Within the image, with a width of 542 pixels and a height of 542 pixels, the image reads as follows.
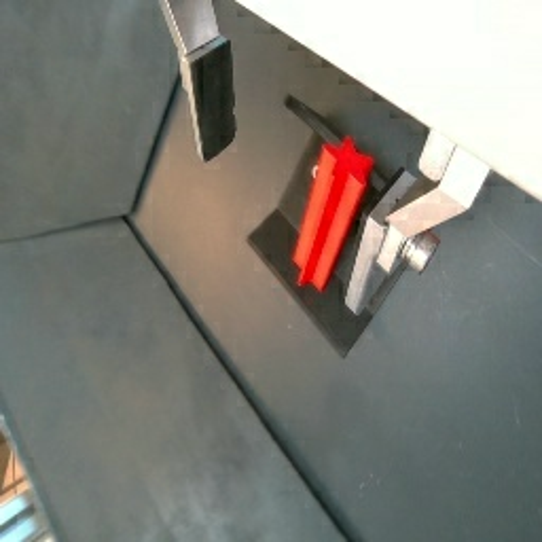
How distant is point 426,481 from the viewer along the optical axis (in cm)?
28.7

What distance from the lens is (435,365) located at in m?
0.274

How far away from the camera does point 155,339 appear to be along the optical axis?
1.270 ft

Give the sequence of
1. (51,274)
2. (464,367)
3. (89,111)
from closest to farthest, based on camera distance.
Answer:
(464,367)
(89,111)
(51,274)

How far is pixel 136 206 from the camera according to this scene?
1.437 ft

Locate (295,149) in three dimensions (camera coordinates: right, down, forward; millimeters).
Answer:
(29, -88, 317)

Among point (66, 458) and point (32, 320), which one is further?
point (32, 320)

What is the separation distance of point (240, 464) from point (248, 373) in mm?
71

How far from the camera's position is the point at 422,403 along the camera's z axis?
0.282 metres

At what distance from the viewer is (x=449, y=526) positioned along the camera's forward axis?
0.921 feet

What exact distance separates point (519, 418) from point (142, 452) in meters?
0.341

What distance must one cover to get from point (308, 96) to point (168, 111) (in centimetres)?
17.9

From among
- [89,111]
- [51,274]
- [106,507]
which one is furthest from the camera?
[51,274]

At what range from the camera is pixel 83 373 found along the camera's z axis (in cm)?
37.2

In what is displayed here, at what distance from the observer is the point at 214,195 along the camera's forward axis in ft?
1.215

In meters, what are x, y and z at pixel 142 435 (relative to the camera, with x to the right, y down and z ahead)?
(-0.130, 0.132, 0.351)

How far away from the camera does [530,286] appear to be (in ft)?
0.779

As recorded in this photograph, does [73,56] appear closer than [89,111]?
Yes

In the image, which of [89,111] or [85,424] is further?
[89,111]

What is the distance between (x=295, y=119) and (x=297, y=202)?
0.059 meters

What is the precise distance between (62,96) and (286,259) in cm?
29.2

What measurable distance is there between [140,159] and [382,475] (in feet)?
1.227

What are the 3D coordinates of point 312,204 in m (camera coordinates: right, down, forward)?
(0.036, -0.038, 0.251)
